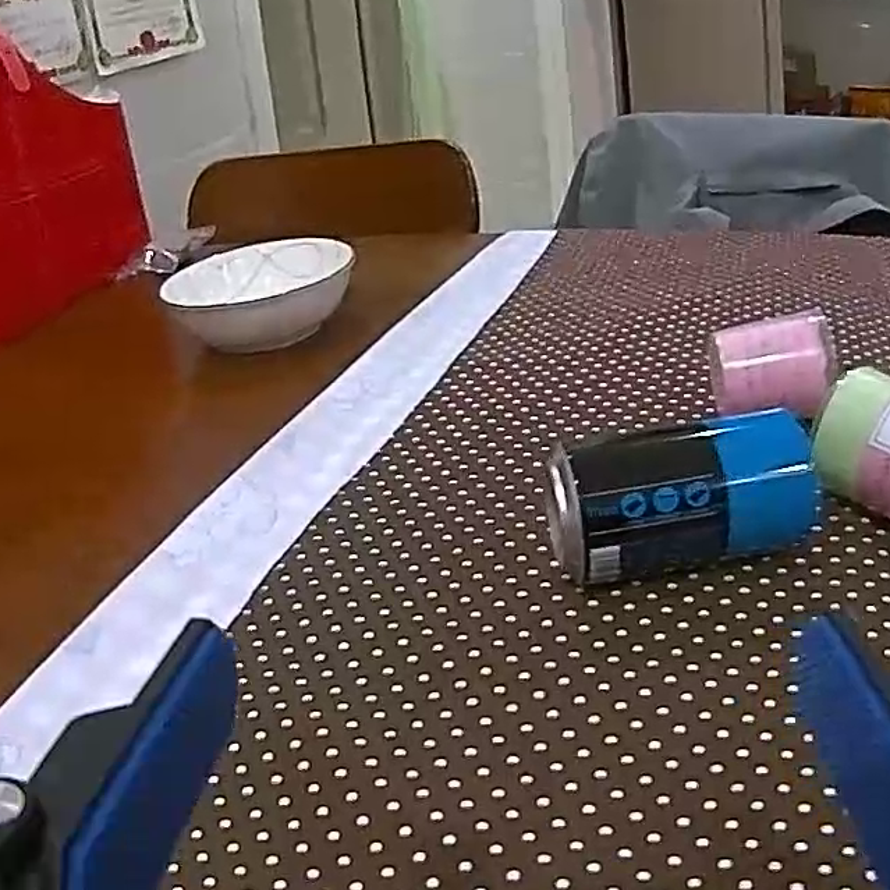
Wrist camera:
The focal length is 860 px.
What does the blue-capped dark can measure across? Measure in cm. A rough figure will do. Use a full sentence.
From the image, the width of the blue-capped dark can is estimated at 6 centimeters.
Next: overall length of the blue-capped dark can. Measure in cm. A rough figure will do. Use a full sentence.
The length of the blue-capped dark can is about 12 centimeters.
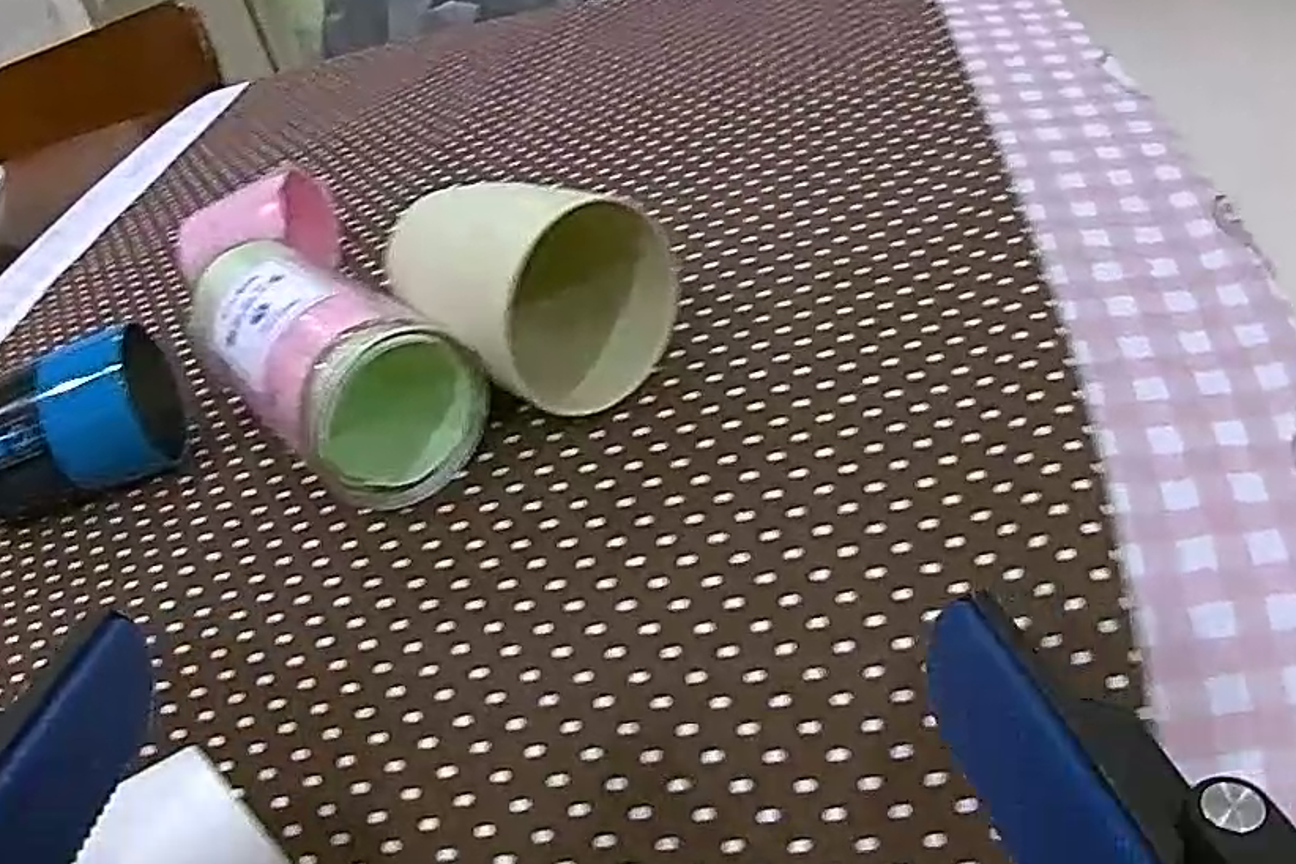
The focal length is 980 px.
What does the white paper cup at [555, 297] measure across? Measure in cm. A rough figure will do. Use a full sentence.
From the image, the width of the white paper cup at [555, 297] is estimated at 7 centimeters.
Next: overall length of the white paper cup at [555, 297]. Measure in cm. A rough figure will do. Use a full sentence.
The length of the white paper cup at [555, 297] is about 10 centimeters.
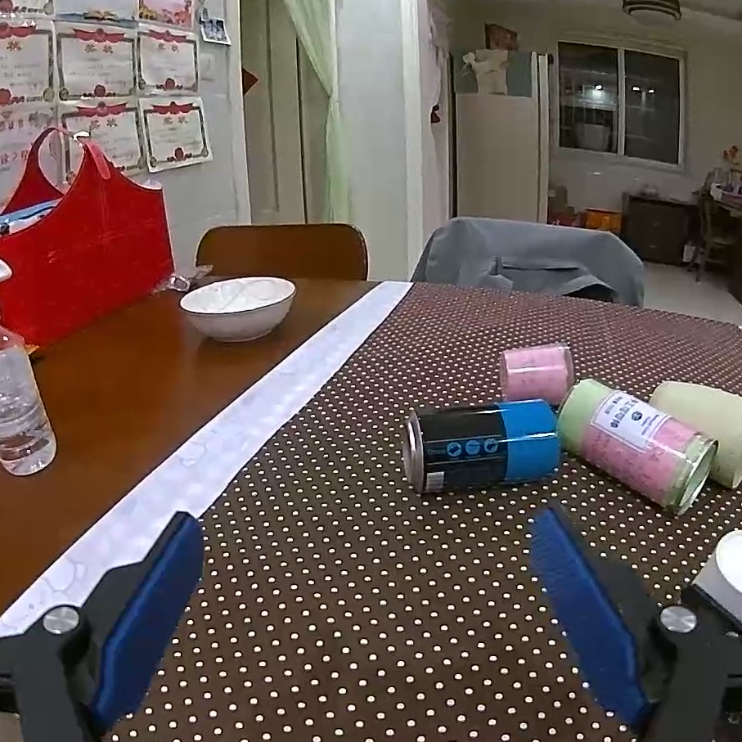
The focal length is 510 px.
What does the blue-capped can measure across? Measure in cm. A rough figure will do. Use a full sentence.
From the image, the width of the blue-capped can is estimated at 6 centimeters.
Next: overall length of the blue-capped can. Measure in cm. A rough figure will do. Use a full sentence.
The length of the blue-capped can is about 12 centimeters.
